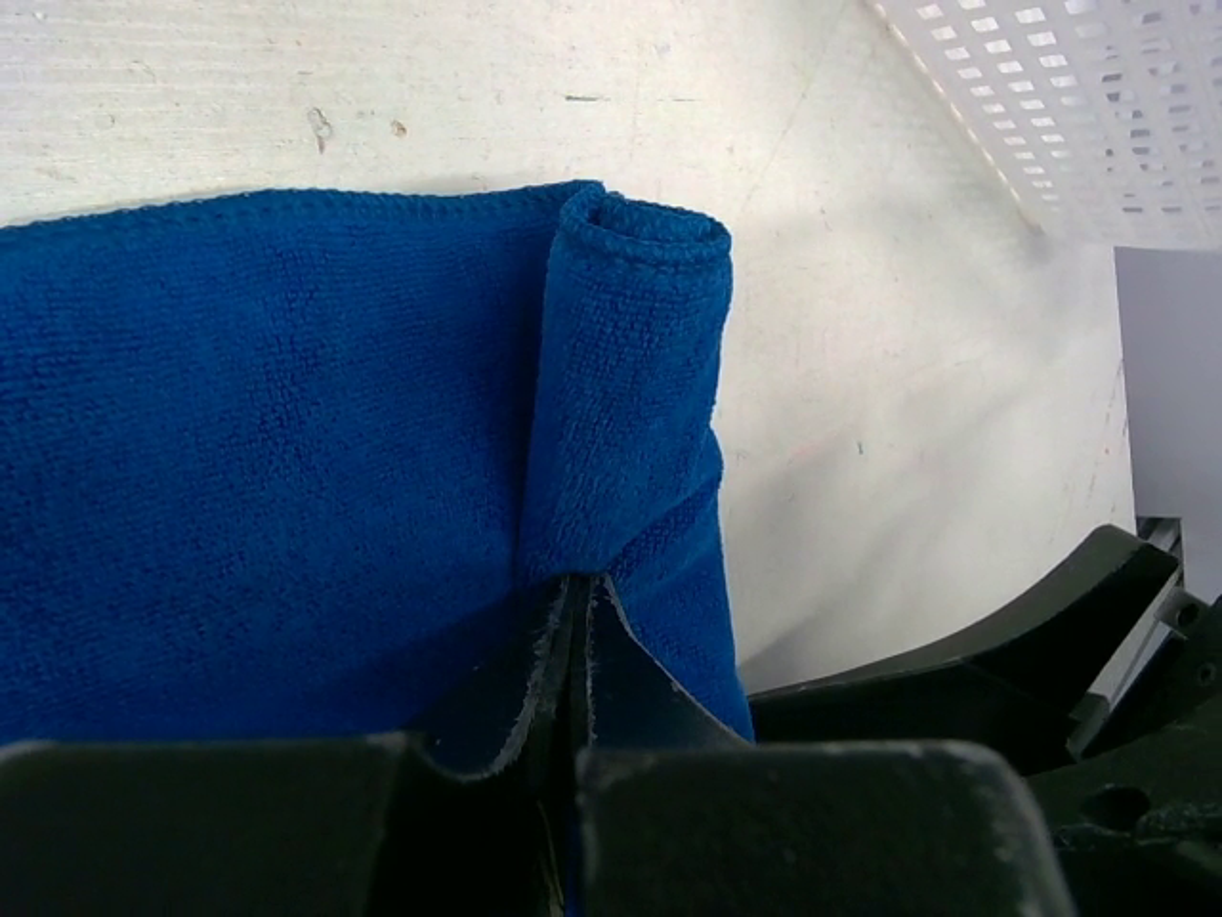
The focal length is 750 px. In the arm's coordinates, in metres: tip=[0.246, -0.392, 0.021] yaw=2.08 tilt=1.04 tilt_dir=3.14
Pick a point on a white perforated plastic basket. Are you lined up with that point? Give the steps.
White perforated plastic basket: pixel (1089, 100)
Spot straight below the gripper: (554, 582)
Gap right in the picture ≈ 0.180 m
Gap up in the picture ≈ 0.144 m
Picture right, in the arm's axes = (cos(yaw), sin(yaw)) = (cos(2.08), sin(2.08)) = (-0.487, 0.873)
Picture up, in the arm's axes = (-sin(yaw), cos(yaw)) = (-0.873, -0.487)
Move = gap right · picture right + gap up · picture up = 0.180 · (-0.487, 0.873) + 0.144 · (-0.873, -0.487) = (-0.213, 0.087) m
Target = tip + move = (0.246, -0.392) + (-0.213, 0.087) = (0.033, -0.305) m
Distance to move = √((-0.213)² + 0.087²) = 0.230 m
Lined up (within 0.02 m)? 0.230 ≥ 0.02, so no
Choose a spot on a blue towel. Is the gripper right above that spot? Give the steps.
Blue towel: pixel (312, 425)
Spot straight below the gripper: (554, 582)
Gap right in the picture ≈ -0.051 m
Gap up in the picture ≈ 0.031 m
Picture right, in the arm's axes = (cos(yaw), sin(yaw)) = (cos(2.08), sin(2.08)) = (-0.487, 0.873)
Picture up, in the arm's axes = (-sin(yaw), cos(yaw)) = (-0.873, -0.487)
Move = gap right · picture right + gap up · picture up = -0.051 · (-0.487, 0.873) + 0.031 · (-0.873, -0.487) = (-0.002, -0.060) m
Target = tip + move = (0.246, -0.392) + (-0.002, -0.060) = (0.244, -0.452) m
Distance to move = √((-0.002)² + (-0.060)²) = 0.060 m
Lined up (within 0.02 m)? 0.060 ≥ 0.02, so no
